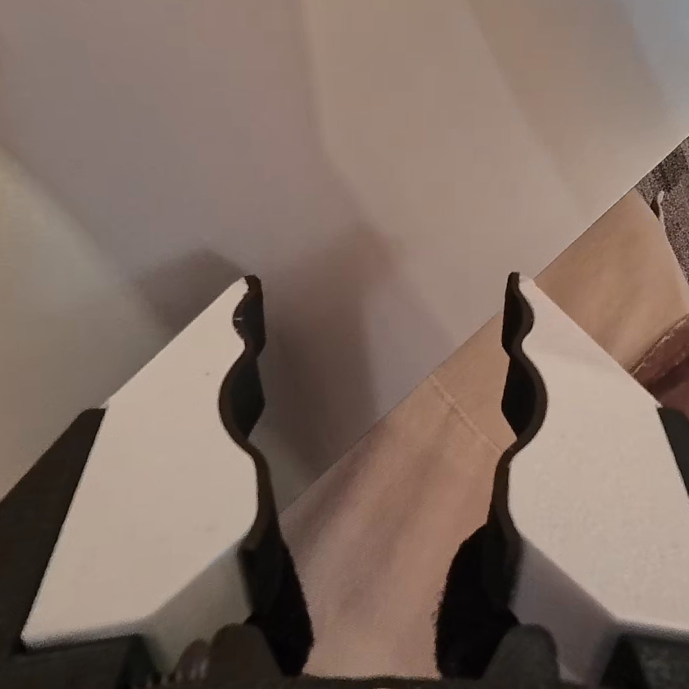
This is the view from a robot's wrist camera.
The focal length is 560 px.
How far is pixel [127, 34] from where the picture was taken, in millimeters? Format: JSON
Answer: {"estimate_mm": 149}
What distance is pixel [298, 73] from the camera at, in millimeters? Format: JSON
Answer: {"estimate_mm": 173}
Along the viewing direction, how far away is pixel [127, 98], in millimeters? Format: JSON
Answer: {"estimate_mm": 149}
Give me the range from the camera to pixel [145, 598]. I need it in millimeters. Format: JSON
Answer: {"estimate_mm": 66}
